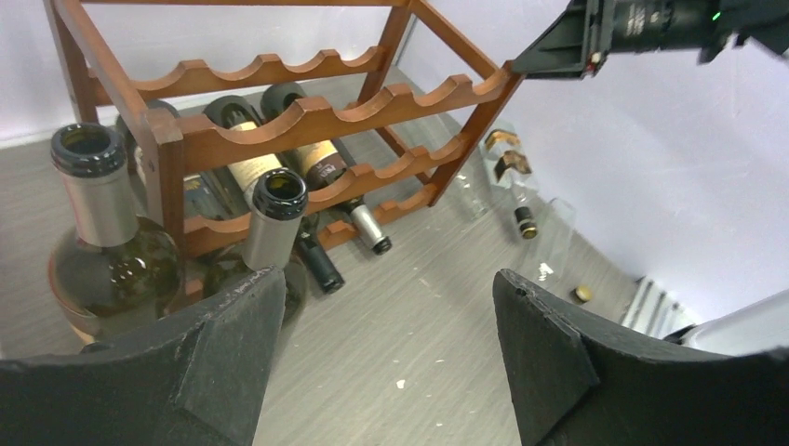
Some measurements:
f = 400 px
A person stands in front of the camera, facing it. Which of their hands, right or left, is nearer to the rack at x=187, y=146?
Right.
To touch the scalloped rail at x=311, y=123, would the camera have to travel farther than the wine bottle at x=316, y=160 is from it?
No.
